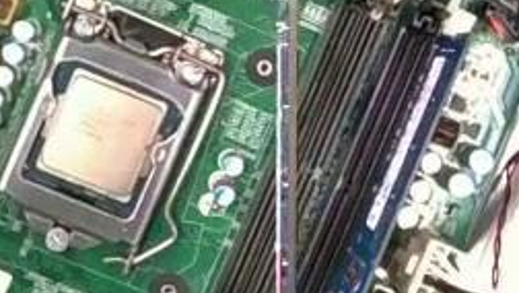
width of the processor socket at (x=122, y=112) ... 2.0 in
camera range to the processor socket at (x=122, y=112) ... 9.7 in
